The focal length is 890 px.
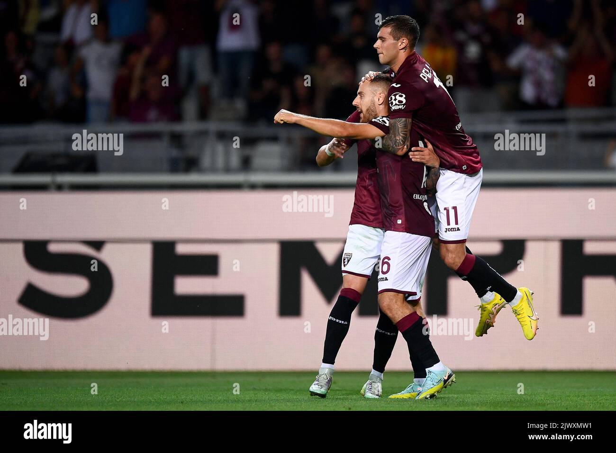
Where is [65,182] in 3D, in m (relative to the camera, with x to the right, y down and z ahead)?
(-2.41, -0.44, 8.83)

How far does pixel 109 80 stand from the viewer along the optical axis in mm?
11570

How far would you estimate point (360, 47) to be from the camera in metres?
11.5

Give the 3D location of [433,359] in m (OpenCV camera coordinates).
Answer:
(0.81, 0.86, 5.79)

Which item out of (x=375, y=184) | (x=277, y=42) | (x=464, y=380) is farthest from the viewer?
(x=277, y=42)

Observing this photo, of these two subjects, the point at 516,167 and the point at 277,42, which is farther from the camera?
the point at 277,42

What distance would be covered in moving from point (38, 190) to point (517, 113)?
18.5 ft

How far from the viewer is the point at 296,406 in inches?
213

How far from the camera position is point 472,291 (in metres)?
8.51

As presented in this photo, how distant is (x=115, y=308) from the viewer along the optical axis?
8.55 meters

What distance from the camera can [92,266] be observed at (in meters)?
8.58

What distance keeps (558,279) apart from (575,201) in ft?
2.50

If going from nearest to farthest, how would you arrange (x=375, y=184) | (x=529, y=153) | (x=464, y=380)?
(x=375, y=184) < (x=464, y=380) < (x=529, y=153)

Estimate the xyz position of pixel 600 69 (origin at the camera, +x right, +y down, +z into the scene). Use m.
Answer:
(3.72, -2.00, 11.31)

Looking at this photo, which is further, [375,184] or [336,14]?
[336,14]

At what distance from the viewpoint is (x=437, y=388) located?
226 inches

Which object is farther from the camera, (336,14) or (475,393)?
(336,14)

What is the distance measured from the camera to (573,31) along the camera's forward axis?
1188cm

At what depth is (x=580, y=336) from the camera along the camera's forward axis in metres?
8.39

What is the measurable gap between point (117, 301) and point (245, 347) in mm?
1310

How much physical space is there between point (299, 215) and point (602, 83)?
4972 millimetres

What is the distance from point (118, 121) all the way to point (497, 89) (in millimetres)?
4865
